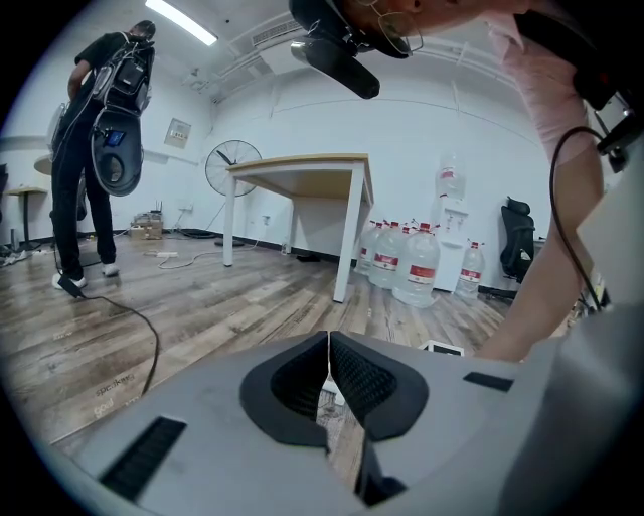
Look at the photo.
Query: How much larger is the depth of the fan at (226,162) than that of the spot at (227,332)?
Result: About 1.12 meters.
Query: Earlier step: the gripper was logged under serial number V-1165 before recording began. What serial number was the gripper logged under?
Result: V-1165
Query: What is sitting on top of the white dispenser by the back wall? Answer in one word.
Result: Bottle
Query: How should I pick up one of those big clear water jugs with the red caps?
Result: Use both hands and keep it upright
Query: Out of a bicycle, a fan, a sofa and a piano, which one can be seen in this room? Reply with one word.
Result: Fan
